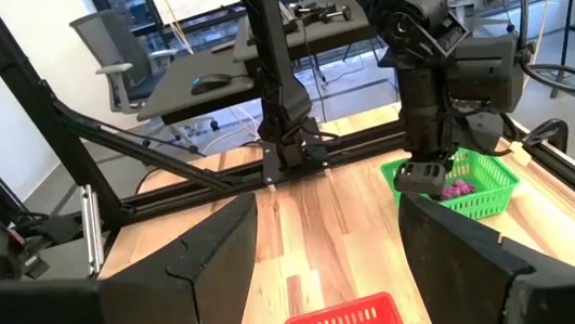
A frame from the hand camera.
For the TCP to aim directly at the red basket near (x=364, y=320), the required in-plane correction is 5 centimeters right and 23 centimeters down.
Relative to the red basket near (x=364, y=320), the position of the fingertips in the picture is higher.
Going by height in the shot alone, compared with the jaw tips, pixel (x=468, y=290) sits lower.
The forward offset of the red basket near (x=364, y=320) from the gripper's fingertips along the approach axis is 17 centimeters.
